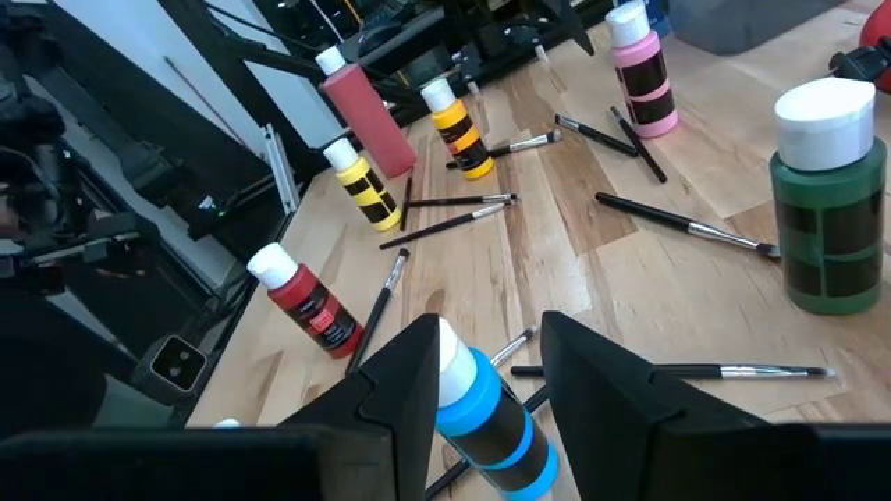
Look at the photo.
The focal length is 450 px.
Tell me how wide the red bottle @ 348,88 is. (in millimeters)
48 mm.
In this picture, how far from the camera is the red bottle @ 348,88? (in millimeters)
514 mm.
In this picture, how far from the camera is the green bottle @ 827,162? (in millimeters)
157 mm.
